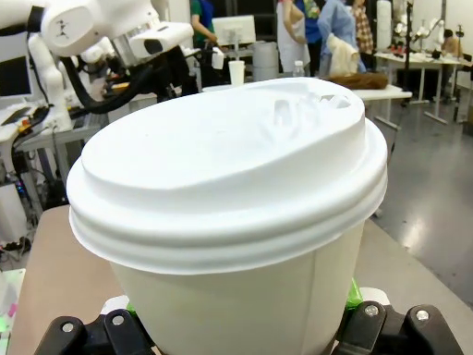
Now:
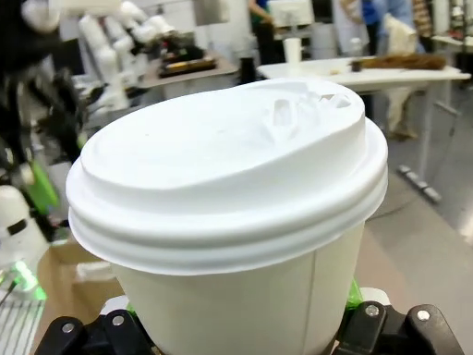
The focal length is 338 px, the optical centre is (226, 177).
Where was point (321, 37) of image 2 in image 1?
[262, 55]
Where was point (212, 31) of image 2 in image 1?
hidden
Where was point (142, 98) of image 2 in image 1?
[85, 119]
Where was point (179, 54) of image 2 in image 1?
[123, 74]
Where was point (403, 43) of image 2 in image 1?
[345, 63]
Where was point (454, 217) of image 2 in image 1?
[395, 229]
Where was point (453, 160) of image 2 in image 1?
[394, 174]
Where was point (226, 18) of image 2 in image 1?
hidden
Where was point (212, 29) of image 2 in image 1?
hidden
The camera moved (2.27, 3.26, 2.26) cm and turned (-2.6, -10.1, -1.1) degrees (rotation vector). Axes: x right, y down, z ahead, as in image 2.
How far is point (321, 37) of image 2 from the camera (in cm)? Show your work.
Same point in image 1: (262, 55)
Lens distortion: too large to triangulate
Depth by eye ≈ 435.0 cm
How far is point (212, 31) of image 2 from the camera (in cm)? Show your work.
Same point in image 1: hidden, so can't triangulate
Depth by eye ≈ 581.4 cm
